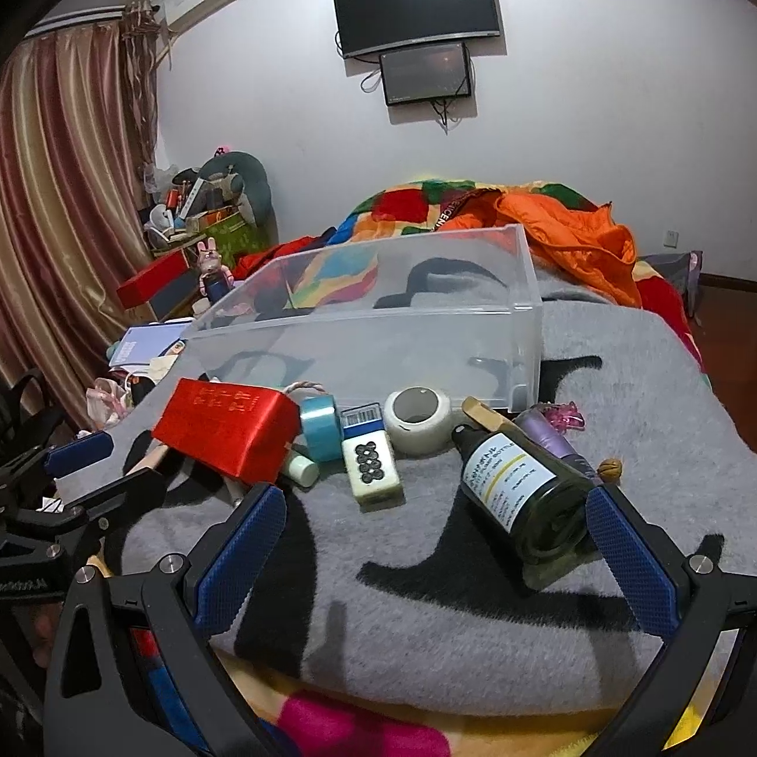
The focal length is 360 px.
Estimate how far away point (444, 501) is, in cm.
17.7
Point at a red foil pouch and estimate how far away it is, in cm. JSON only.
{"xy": [228, 425], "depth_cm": 18.5}
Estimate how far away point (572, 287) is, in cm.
46.9
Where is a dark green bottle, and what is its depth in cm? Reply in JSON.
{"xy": [522, 490], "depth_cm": 12.6}
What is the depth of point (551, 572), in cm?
14.0
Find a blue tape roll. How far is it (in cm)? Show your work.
Pixel: (321, 428)
Endpoints: (315, 396), (328, 461)
Size in the image = √((328 - 315)² + (461 - 396)²) = 66 px
True size ≈ 3.7 cm
Depth = focal length × true size / size in the image = 360 × 3.7 / 66 = 20.2 cm
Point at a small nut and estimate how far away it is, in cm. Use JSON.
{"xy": [609, 469], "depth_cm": 17.0}
